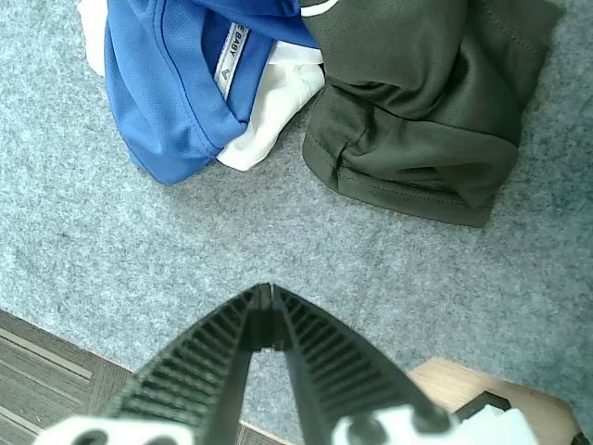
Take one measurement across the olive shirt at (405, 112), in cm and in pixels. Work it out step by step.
Physical span: about 10.4 cm
Endpoints: (313, 112), (521, 113)
Span in the image = sqrt((521 - 313)^2 + (113 - 112)^2) = 208 px
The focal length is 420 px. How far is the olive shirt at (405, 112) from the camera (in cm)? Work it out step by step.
Distance from the camera = focal length * physical span / span in the image = 420 * 10.4 / 208 = 21.0 cm
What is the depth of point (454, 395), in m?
0.25
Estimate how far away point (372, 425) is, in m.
0.07
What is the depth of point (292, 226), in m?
0.26
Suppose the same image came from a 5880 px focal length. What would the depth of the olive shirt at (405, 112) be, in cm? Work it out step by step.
Distance from the camera = focal length * physical span / span in the image = 5880 * 10.4 / 208 = 294.0 cm
